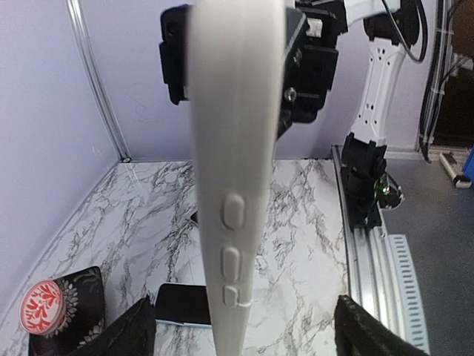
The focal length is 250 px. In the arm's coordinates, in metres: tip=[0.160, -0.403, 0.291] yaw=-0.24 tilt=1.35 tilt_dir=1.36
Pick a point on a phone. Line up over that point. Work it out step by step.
Phone: pixel (181, 305)
Going straight down, the gripper lands: below the image
Gap right in the image: about -0.135 m
Gap up in the image: about 0.128 m
Image right, in the arm's axes = (cos(yaw), sin(yaw)) = (cos(-0.24), sin(-0.24)) = (0.971, -0.238)
Image up, in the arm's axes = (-sin(yaw), cos(yaw)) = (0.238, 0.971)
Move = gap right * image right + gap up * image up = -0.135 * (0.971, -0.238) + 0.128 * (0.238, 0.971) = (-0.101, 0.156) m
Target = tip + move = (0.160, -0.403) + (-0.101, 0.156) = (0.059, -0.247) m
Distance to move = sqrt((-0.101)^2 + 0.156^2) = 0.186 m
Already lined up (within 0.02 m)? 0.186 >= 0.02, so no
